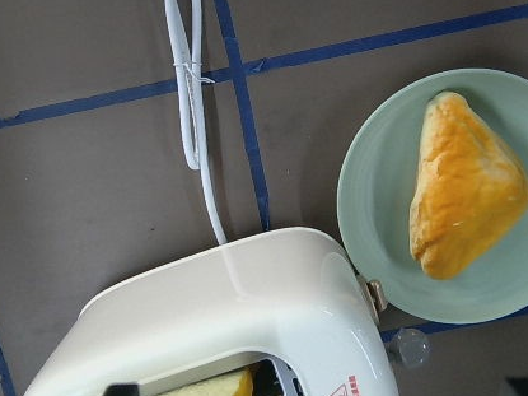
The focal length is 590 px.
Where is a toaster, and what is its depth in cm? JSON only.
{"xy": [276, 301], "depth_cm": 33.8}
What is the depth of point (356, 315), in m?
0.34
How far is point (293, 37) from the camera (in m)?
0.45
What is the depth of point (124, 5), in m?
0.45
